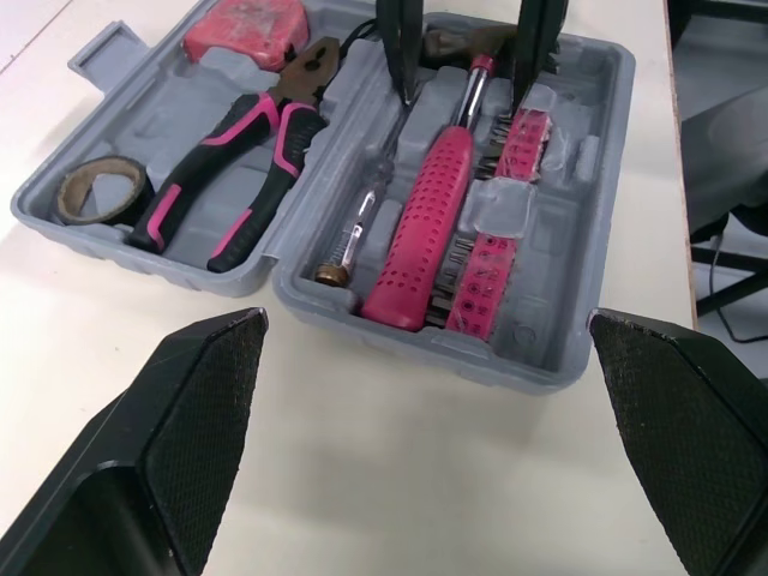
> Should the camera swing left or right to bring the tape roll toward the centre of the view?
Left
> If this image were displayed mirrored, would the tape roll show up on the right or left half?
Right
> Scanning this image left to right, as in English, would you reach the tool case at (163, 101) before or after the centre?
Before
